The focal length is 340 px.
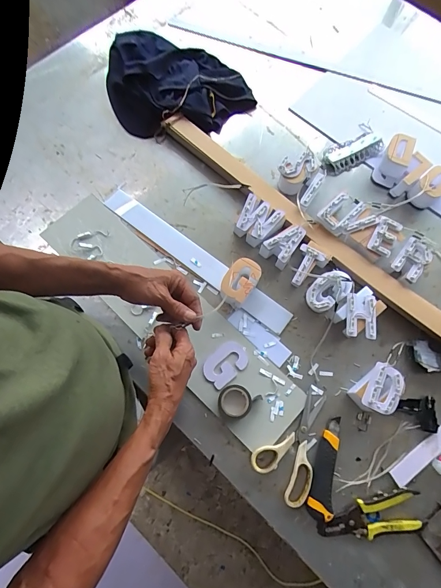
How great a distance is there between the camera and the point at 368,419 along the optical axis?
606 mm

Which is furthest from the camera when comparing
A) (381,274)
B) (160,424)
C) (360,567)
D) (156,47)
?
(156,47)

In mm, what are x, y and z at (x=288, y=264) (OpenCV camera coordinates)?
(135, -58, 674)

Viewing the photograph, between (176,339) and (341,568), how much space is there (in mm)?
455

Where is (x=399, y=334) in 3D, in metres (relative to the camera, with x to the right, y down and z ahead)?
(0.350, 0.079, 0.658)

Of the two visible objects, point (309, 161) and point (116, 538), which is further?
point (309, 161)

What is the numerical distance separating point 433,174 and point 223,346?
0.57 meters

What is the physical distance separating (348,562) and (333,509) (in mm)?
83

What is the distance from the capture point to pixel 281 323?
65.3 cm

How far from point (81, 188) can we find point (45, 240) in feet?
0.45

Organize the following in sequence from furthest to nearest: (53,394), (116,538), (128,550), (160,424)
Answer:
1. (128,550)
2. (160,424)
3. (116,538)
4. (53,394)

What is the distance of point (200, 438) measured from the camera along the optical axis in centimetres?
59.1

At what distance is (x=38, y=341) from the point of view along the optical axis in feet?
1.22

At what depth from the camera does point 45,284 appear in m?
0.48

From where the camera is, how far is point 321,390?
24.48 inches

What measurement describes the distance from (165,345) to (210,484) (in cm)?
97.6

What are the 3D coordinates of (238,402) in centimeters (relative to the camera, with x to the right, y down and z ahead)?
(3.1, 18.9, 58.9)

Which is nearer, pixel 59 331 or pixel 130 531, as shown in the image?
pixel 59 331

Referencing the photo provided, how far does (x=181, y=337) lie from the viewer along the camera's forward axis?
1.659ft

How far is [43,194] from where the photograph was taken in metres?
0.71

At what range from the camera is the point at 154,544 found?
1161 mm

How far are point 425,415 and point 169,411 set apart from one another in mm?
466

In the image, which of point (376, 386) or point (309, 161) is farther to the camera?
point (309, 161)
